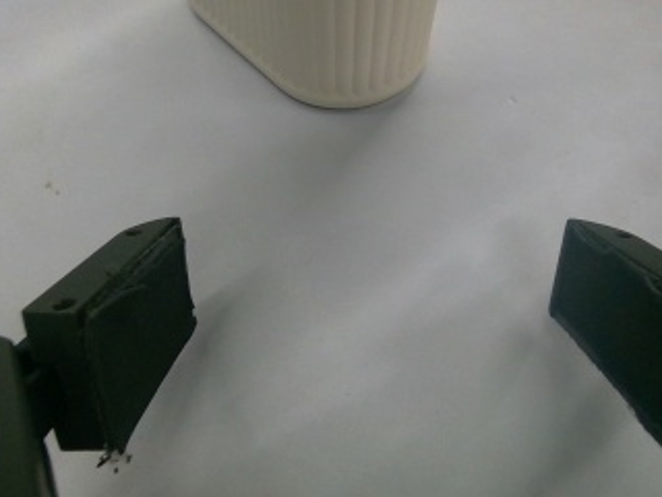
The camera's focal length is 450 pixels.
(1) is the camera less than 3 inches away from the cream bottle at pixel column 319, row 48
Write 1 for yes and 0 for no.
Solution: 0
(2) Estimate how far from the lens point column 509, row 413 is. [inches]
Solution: 3.9 inches
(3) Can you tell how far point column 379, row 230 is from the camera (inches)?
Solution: 4.8 inches
